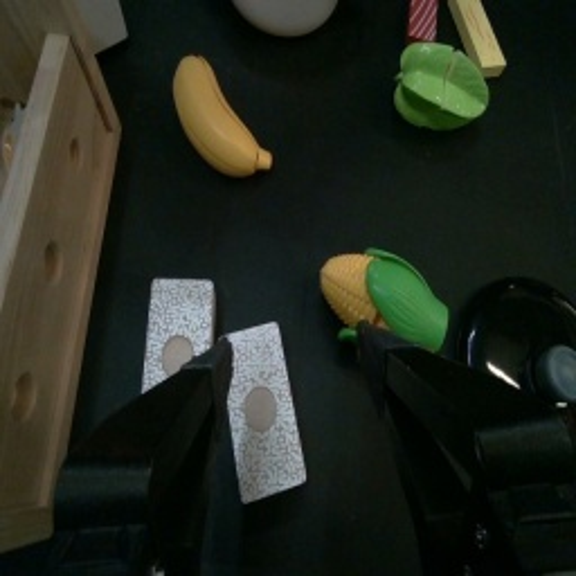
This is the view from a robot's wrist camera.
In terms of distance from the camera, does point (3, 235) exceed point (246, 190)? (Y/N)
N.
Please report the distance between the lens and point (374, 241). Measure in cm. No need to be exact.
25
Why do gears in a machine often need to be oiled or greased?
Lubrication reduces friction and wear between the teeth as they turn.
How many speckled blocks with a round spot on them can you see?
There are two speckled blocks with a round spot.
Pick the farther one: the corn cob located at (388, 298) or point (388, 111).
point (388, 111)
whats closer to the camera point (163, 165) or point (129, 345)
point (129, 345)
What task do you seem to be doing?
Possibly picking up or sorting toys
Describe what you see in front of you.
Your gripper is over a dark surface scattered with toy food, including a yellow banana and an ear of corn with green husk. Two speckled pale blocks lie near the fingers, and a wooden piece with round holes runs along the left side. A shiny black round object is on the right, and a leafy green item sits near the top.
